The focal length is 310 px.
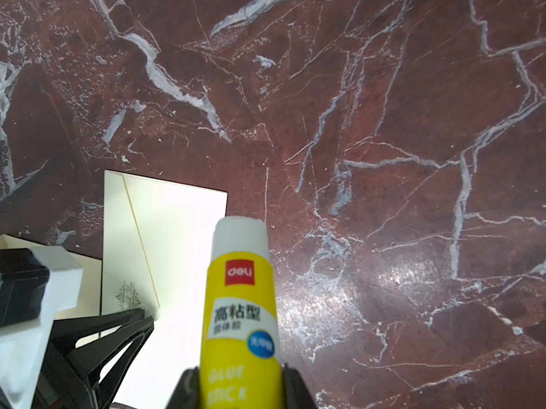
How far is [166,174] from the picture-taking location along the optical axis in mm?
255

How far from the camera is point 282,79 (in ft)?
0.757

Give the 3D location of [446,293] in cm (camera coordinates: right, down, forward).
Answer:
(12.5, 6.1, 24.6)

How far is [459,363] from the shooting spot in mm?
255

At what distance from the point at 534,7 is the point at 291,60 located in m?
0.145

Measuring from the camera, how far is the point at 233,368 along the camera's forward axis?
0.082 m

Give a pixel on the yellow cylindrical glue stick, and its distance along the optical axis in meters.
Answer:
[240,318], 0.092 meters

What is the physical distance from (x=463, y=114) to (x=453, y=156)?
0.084 ft

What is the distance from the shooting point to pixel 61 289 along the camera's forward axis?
0.172 m

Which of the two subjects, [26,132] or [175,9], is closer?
[175,9]

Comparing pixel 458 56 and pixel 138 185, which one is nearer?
pixel 458 56

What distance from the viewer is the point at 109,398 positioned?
0.762ft

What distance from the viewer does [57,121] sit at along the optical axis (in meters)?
0.257

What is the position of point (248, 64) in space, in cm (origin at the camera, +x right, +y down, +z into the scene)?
(-1.9, -9.6, 23.1)

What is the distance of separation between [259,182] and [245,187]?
0.037 feet

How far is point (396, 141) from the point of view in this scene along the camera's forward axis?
0.230 m

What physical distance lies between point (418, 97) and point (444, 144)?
35mm

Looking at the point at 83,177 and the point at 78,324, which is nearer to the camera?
the point at 78,324
